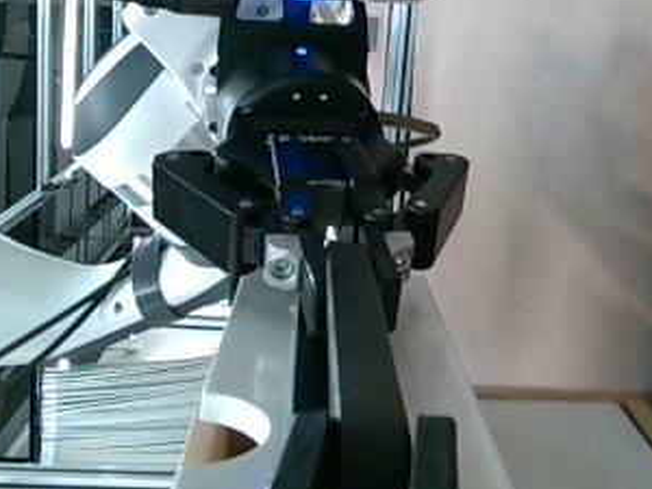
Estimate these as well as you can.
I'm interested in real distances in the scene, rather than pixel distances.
Straight-line distance, the spot at pixel (x=320, y=107) to the spot at pixel (x=450, y=481): 19.1 cm.
Between the spot at pixel (x=557, y=416) and the spot at pixel (x=320, y=107), the one closer to the camera is the spot at pixel (x=320, y=107).
The real-world distance between the spot at pixel (x=561, y=9) and the spot at pixel (x=216, y=88) is approximately 32.5 cm.
